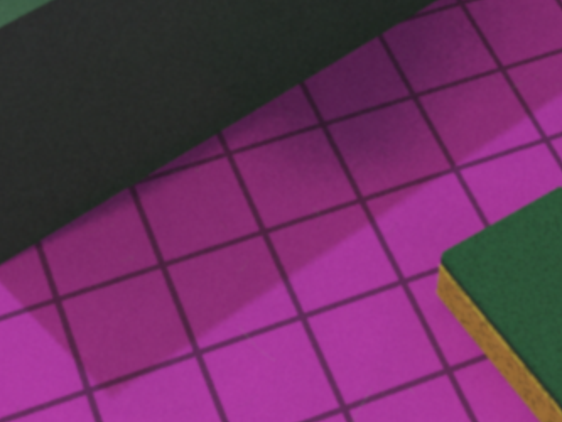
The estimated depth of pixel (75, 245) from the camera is 54.0 cm.
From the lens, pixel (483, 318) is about 48.9 cm away.
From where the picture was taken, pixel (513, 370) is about 48.5 cm away.
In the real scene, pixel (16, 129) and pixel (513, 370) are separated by 20.6 cm, point to point.
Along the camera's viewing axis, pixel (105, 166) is 53.6 cm out.
